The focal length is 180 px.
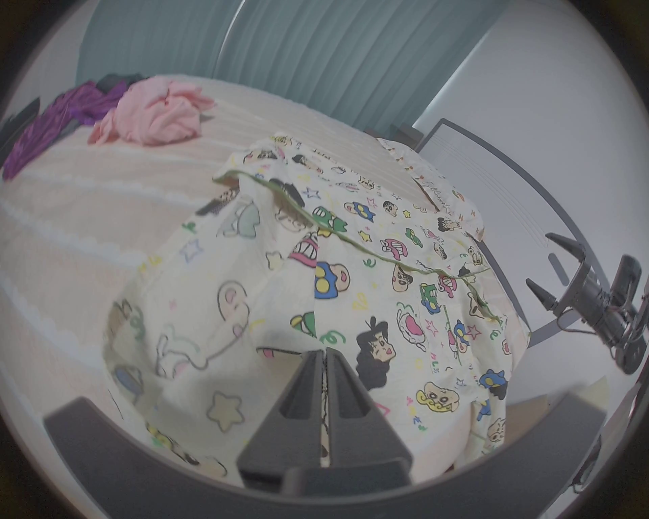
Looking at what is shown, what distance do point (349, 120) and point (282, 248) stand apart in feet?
5.239

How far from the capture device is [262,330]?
0.104m

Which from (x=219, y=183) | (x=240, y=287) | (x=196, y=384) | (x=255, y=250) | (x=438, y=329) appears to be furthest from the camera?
(x=438, y=329)

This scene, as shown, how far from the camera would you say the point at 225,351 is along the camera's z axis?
0.293 feet

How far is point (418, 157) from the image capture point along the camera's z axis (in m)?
0.805

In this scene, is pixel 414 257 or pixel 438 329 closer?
pixel 438 329

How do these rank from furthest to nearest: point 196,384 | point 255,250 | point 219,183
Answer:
point 219,183
point 255,250
point 196,384

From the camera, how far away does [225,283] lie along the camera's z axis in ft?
0.375

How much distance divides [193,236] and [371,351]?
0.177 m

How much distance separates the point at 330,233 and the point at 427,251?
0.208 metres

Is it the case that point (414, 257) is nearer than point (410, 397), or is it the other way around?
point (410, 397)

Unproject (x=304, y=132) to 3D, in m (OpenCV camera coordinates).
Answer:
(-0.053, -0.360, 0.430)

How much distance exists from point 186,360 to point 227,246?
8.6 cm

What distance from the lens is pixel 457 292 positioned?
0.801ft

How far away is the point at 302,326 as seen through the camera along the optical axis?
112 mm

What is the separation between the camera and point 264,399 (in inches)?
3.27

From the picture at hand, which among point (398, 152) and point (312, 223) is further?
point (398, 152)

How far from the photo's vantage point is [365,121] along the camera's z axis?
126.6 cm

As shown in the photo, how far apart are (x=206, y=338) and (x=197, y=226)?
95 millimetres

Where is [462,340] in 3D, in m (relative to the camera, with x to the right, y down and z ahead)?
(0.203, 0.119, 0.199)

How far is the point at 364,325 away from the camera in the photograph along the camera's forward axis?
0.484ft

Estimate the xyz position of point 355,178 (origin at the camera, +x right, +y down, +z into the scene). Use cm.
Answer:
(6.7, -17.1, 34.4)

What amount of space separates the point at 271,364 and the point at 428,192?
77.5 centimetres
